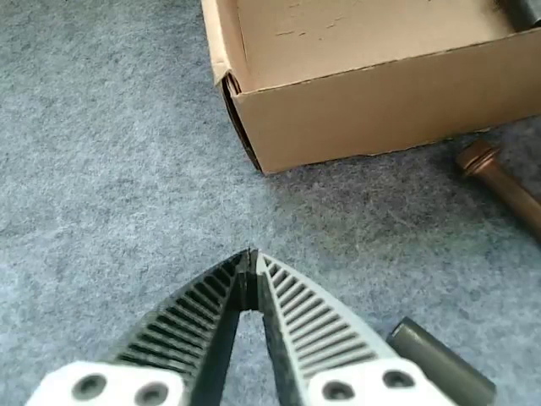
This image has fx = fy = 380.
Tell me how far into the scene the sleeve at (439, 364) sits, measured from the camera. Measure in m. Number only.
0.119
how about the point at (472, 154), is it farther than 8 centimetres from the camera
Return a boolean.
True
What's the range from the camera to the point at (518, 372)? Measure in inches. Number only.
5.0
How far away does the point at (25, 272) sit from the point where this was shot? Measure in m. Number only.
0.171
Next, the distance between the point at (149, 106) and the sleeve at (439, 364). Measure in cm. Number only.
16.9
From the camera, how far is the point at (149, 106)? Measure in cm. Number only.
19.7
